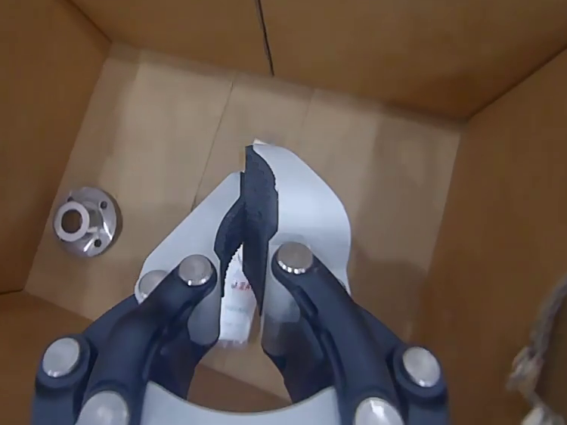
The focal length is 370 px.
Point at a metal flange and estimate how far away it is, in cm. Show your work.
Pixel: (85, 221)
Opposite edges: (66, 245), (111, 197)
Apparent size = sqrt((111 - 66)^2 + (245 - 197)^2) = 66 px
Physical size: about 4.7 cm
Depth = focal length * physical size / apparent size = 370 * 4.7 / 66 = 26.3 cm
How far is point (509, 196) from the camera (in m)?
0.17
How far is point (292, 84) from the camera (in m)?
0.28
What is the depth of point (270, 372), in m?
0.25
